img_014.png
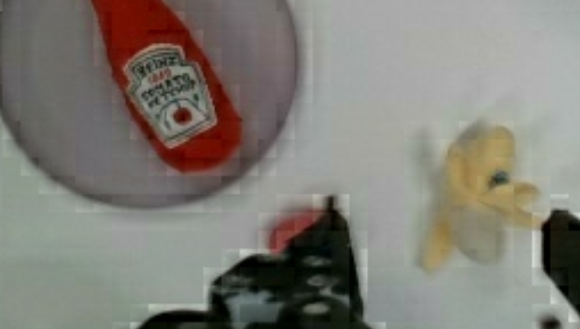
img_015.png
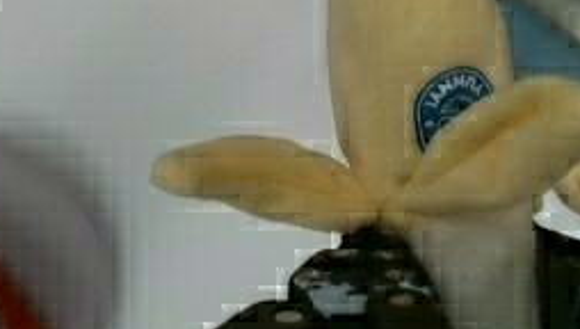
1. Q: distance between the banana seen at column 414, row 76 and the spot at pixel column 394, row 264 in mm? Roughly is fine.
47 mm
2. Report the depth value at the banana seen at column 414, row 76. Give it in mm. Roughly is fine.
158 mm
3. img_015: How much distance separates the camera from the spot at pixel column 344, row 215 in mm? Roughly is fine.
154 mm
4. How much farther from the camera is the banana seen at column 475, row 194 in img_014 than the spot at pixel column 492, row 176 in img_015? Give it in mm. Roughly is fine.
450 mm
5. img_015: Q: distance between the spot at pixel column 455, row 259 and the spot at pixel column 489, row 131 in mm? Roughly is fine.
26 mm
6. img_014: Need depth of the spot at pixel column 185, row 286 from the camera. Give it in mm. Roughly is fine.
579 mm
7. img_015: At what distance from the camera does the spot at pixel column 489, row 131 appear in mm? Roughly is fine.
140 mm
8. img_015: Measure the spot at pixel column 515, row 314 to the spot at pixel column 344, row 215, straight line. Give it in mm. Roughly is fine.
40 mm
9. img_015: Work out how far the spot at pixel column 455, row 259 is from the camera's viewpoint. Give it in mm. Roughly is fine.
140 mm
